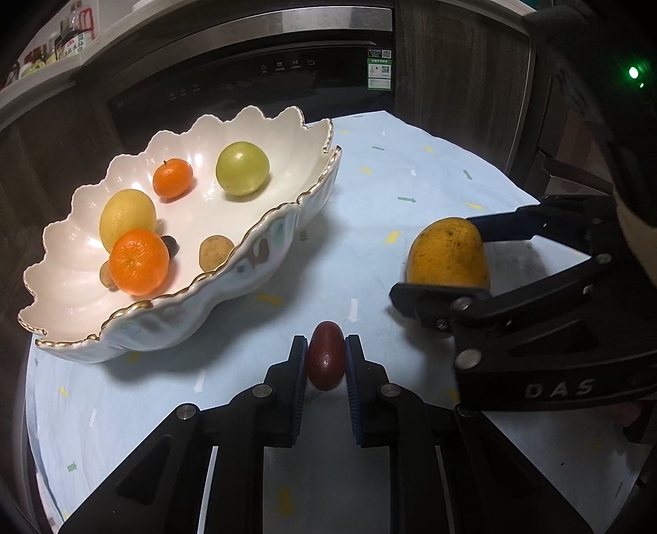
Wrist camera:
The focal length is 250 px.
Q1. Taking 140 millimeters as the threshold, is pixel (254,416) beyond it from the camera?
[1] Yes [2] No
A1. 2

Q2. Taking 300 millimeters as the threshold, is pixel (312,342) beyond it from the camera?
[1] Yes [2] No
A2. 2

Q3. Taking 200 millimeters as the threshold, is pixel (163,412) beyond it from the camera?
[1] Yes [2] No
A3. 2

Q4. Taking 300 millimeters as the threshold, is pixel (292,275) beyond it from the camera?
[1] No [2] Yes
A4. 1

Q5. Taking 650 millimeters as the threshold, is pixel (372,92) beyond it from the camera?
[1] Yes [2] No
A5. 2

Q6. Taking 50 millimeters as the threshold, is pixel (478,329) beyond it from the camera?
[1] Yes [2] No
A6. 1

